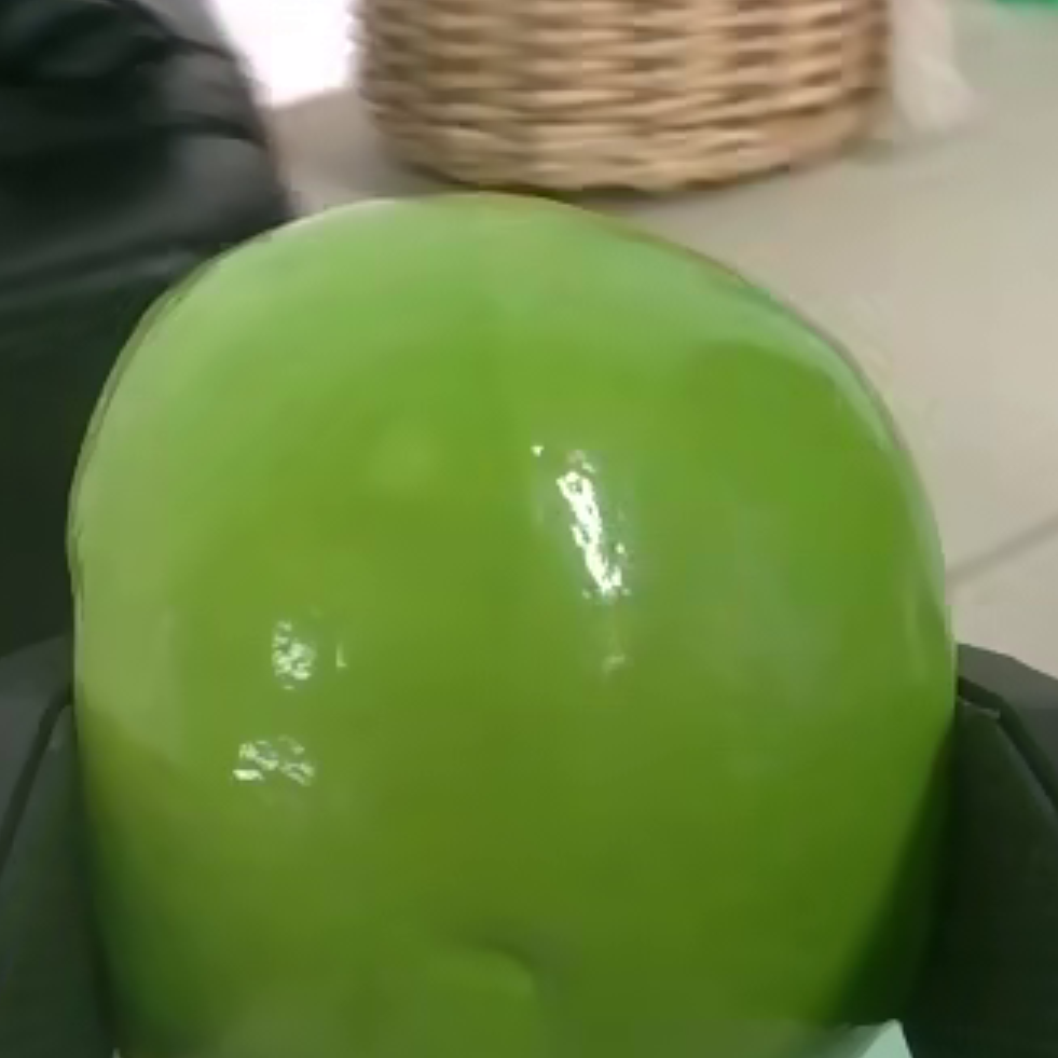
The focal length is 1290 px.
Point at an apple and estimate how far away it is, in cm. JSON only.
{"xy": [516, 664], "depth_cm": 6.9}
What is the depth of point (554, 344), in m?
0.075
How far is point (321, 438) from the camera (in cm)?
7.3
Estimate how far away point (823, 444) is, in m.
0.077
